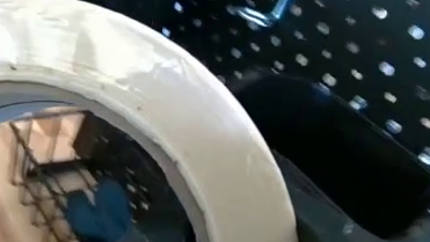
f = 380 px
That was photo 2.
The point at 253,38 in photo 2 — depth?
11.6 inches
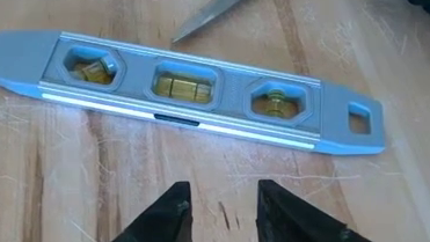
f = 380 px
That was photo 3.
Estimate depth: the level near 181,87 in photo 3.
8.4 inches
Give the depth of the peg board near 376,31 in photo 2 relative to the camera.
9.7 inches
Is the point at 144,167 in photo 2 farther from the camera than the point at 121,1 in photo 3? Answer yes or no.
yes
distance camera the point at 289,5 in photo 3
10.5 inches
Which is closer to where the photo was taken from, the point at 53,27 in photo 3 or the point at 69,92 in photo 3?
the point at 69,92 in photo 3
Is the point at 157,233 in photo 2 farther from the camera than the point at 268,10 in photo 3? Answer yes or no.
no
